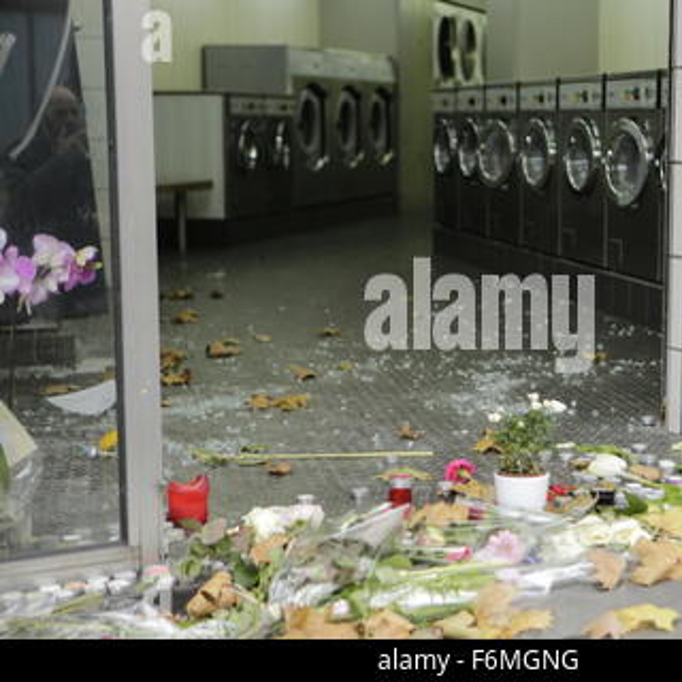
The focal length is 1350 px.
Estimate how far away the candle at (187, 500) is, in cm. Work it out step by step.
Edges: (200, 474), (200, 525)
Real size ≈ 12.0 cm
Size in the image = 525 − 474 = 51 px
Depth = focal length × real size ÷ size in the image = 1350 × 12.0 ÷ 51 = 317.6 cm
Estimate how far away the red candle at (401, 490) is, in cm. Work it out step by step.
Edges: (400, 474), (400, 506)
Real size ≈ 7.8 cm
Size in the image = 506 − 474 = 32 px
Depth = focal length × real size ÷ size in the image = 1350 × 7.8 ÷ 32 = 329.1 cm
